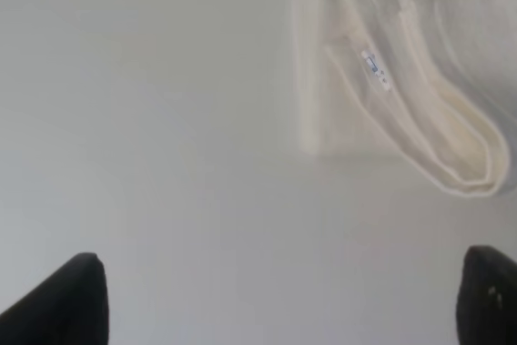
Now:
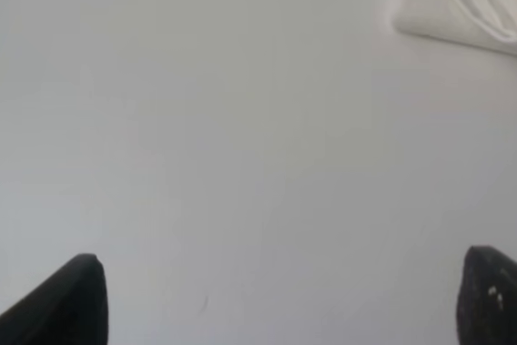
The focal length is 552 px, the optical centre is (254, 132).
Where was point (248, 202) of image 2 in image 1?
out of view
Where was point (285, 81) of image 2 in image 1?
[213, 258]
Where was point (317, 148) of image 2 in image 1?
[270, 330]
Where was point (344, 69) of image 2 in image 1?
[275, 224]
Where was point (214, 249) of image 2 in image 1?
out of view
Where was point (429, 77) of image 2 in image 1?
[367, 209]
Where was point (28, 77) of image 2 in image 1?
out of view
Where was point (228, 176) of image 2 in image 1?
out of view
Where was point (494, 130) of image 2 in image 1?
[446, 253]
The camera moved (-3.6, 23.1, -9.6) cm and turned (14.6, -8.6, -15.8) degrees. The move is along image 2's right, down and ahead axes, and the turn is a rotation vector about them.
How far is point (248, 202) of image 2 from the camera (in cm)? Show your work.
Same point in image 1: out of view, so can't triangulate
Depth ≈ 43.1 cm
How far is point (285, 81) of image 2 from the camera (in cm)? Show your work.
Same point in image 1: (213, 258)
Lens distortion: small
With the camera's turn undone = (213, 258) rotated by (-14.6, 8.6, 15.8) degrees = (239, 410)
Disparity in y = 410 − 81 = 329 px
Pixels from centre = 410 − 132 = 278 px
Depth = (focal length × move down − pixels from centre × move ahead) ÷ disparity = (552 × 23.1 − 278 × (-9.6)) ÷ 329 = (12751.2 − (-2668.8)) ÷ 329 = 15420 ÷ 329 = 46.9 cm
